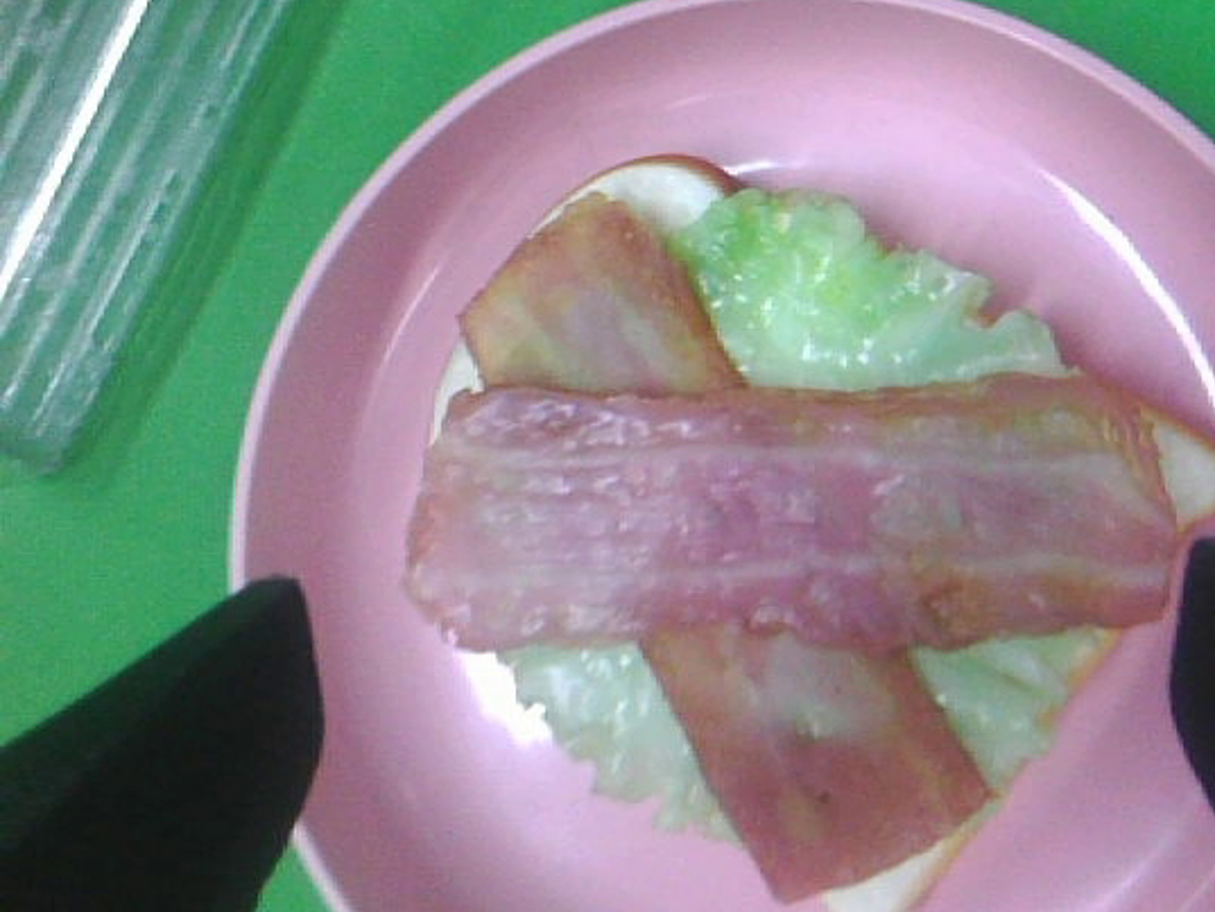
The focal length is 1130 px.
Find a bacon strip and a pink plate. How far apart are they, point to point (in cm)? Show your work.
Bacon strip: at (946, 512), depth ≈ 19.1 cm
Pink plate: at (992, 148), depth ≈ 20.8 cm
Offset across the image ≈ 6.5 cm
Depth offset = 20.8 − 19.1 = 1.7 cm
Distance = √(offset across the image² + depth offset²) = √(6.5² + 1.7²) = 6.7 cm
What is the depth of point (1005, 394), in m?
0.191
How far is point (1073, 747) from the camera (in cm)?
20.8
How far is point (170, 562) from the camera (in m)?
0.262
